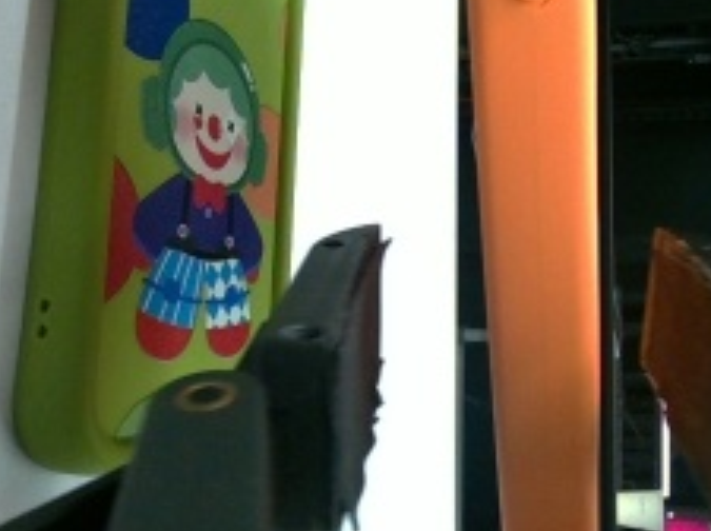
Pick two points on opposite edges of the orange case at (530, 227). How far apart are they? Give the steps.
Real size ≈ 1.2 cm
Edges: (485, 228), (599, 226)
Apparent size = √((599 − 485)² + (228 − 226)²) = 114 px
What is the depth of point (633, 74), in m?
1.658
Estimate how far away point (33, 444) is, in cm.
11.7
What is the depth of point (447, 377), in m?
0.410
